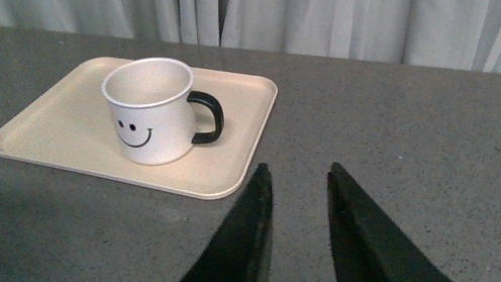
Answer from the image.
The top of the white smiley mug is 9.2 centimetres above the work surface.
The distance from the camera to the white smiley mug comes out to 46.9 centimetres.
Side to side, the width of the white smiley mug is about 9.8 centimetres.
